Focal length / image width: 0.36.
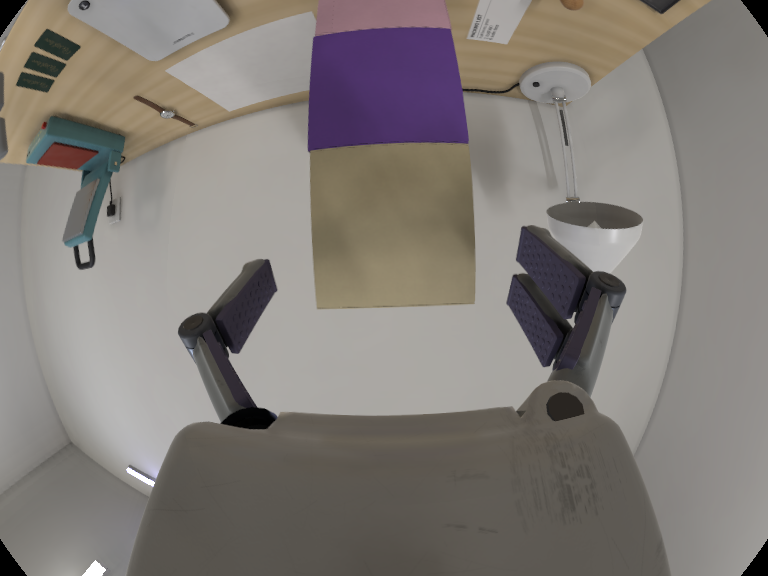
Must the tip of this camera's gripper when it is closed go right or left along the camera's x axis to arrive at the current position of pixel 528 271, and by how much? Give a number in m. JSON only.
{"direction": "right", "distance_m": 0.060}

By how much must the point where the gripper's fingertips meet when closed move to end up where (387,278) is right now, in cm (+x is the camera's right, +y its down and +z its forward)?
(-0.2, 0.3, 3.4)

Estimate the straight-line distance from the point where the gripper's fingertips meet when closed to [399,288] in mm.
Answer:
36

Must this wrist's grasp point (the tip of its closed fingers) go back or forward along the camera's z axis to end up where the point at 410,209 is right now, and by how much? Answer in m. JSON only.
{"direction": "forward", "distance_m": 0.027}

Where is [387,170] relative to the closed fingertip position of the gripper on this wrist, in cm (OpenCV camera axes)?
(-0.2, -6.1, 2.3)

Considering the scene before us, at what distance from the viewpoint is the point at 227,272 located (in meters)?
0.624

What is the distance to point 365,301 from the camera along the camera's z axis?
166 millimetres

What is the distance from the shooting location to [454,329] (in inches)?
24.30

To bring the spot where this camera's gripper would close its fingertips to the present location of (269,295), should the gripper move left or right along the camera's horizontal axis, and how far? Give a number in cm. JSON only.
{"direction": "left", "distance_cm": 6.0}

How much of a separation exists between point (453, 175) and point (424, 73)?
0.075 m

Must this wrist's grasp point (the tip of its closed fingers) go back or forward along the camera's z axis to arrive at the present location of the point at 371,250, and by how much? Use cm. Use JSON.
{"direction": "forward", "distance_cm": 3.1}

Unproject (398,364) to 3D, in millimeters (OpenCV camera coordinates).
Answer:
(34, 181, 637)

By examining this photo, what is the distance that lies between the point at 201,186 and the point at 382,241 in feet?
2.280

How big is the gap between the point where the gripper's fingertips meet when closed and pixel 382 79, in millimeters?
127

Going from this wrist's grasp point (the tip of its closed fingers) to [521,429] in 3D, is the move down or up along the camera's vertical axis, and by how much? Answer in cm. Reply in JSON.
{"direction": "down", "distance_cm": 3.1}

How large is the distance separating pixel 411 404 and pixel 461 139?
0.636 m

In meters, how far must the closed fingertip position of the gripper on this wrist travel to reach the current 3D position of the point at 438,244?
0.043

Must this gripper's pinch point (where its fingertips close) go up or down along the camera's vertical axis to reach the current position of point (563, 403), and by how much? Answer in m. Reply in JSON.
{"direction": "down", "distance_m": 0.029}

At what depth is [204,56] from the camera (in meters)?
0.289

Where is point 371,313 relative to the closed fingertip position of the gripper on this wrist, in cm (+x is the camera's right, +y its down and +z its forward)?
(-3.3, 6.6, 49.1)
